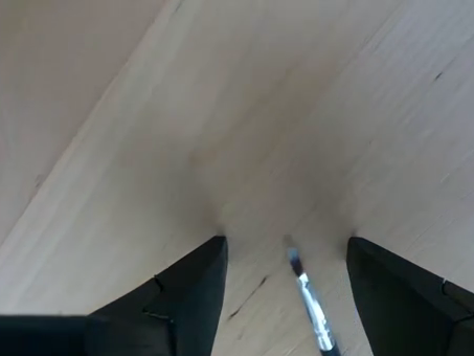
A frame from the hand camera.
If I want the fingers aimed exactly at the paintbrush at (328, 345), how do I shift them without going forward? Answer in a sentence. The horizontal and vertical correction to target the paintbrush at (328, 345) is 0.5 in to the right and 1.0 in down.
